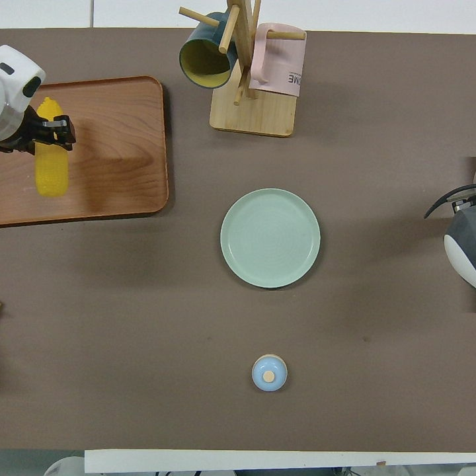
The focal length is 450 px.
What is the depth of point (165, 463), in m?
0.816
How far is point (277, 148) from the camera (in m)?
0.868
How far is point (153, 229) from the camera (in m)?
0.850
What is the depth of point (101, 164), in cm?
85.3
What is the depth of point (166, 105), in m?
0.868
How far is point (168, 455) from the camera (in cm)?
81.7
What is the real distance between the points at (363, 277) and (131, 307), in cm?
43.7
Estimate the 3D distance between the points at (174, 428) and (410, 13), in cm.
90.7
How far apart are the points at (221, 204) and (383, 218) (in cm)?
30.6
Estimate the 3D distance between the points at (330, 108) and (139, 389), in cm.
64.0
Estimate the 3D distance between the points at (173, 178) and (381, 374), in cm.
53.3
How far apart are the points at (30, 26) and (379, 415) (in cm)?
99.7
